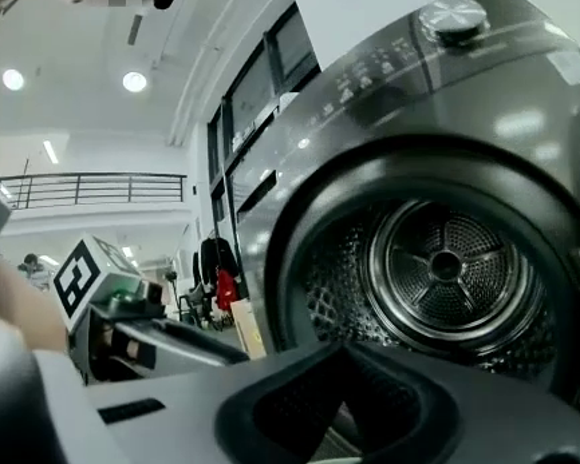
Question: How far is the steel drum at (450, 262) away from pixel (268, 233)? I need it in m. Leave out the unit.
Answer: 0.54

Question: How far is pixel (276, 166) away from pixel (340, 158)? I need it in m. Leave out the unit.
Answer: 0.12

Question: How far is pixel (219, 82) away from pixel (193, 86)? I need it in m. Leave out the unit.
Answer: 0.58

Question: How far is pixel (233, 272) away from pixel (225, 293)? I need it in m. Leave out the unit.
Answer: 0.39

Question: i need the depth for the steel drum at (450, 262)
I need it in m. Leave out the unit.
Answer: 0.48

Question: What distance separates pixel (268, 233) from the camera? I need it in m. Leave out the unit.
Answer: 0.34

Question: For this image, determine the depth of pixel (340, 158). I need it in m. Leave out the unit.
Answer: 0.22

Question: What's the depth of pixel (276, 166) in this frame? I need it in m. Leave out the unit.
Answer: 0.31

